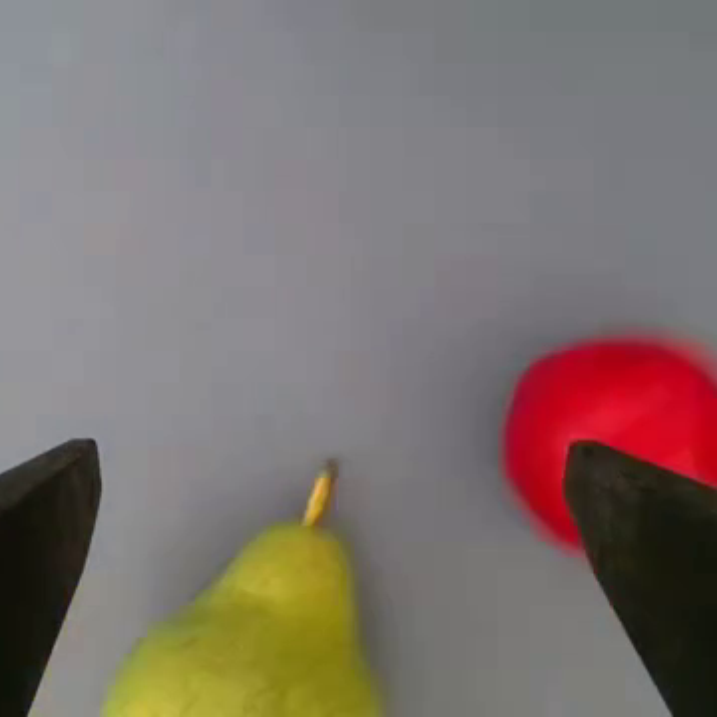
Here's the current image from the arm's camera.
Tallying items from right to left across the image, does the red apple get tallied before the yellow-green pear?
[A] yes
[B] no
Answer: A
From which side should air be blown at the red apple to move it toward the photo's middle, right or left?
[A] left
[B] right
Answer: B
